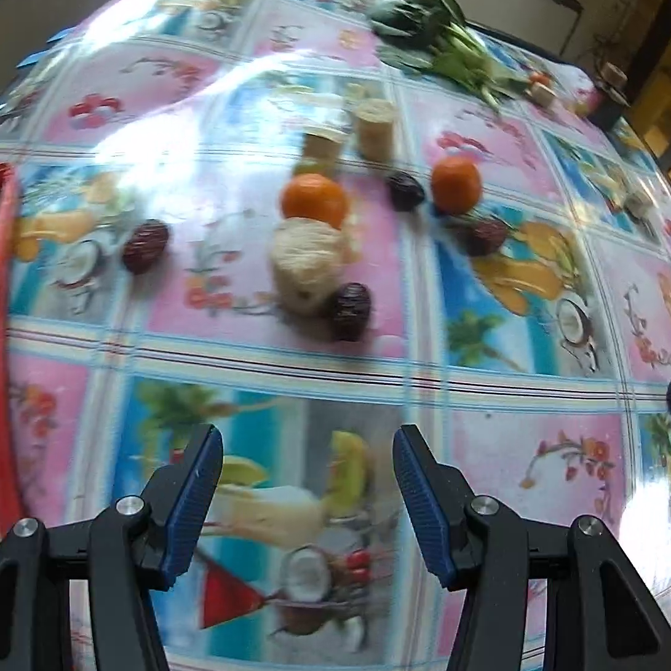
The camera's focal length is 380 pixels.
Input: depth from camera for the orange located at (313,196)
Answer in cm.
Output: 17.7
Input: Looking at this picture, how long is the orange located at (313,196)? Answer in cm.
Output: 3.5
